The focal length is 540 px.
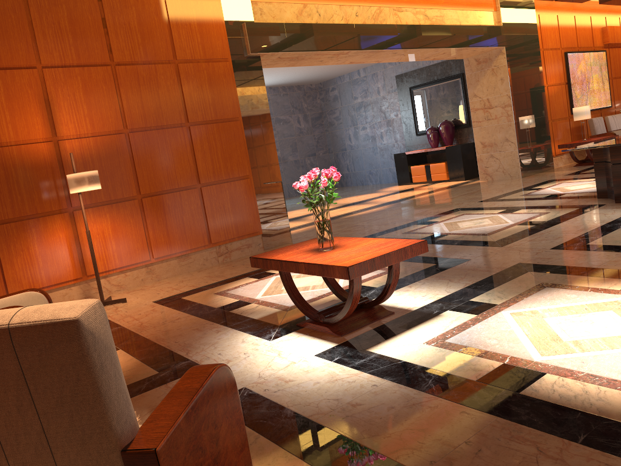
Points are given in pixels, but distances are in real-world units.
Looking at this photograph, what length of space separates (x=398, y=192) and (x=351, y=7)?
5.11 metres

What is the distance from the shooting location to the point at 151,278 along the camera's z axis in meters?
6.65

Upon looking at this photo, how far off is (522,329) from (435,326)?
53 cm

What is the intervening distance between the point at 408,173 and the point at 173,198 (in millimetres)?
8605

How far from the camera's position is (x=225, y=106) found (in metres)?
7.24

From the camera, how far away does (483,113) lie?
11.8 m

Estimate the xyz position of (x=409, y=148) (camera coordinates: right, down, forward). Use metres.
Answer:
(2.76, -1.77, 15.03)

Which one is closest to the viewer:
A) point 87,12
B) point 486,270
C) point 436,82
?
point 486,270

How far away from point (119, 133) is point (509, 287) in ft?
15.4

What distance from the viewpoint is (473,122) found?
12.0 metres

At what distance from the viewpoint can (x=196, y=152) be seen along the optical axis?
6.98m

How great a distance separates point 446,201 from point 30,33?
6927mm

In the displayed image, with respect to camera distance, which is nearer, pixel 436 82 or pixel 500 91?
pixel 500 91

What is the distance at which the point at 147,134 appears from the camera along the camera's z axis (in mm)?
6594

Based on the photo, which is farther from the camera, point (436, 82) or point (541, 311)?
point (436, 82)

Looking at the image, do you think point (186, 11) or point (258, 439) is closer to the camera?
point (258, 439)

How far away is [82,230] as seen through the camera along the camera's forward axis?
6.13 meters

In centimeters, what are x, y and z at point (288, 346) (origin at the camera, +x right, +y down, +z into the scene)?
(-14, 90, 359)

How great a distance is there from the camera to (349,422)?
246 cm

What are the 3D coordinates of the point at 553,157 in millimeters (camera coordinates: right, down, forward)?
(5571, -1236, 12295)

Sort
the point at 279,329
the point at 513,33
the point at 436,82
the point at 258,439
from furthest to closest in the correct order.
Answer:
the point at 436,82 > the point at 513,33 > the point at 279,329 > the point at 258,439

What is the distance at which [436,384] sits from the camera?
8.81ft

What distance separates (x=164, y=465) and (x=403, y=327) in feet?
7.94
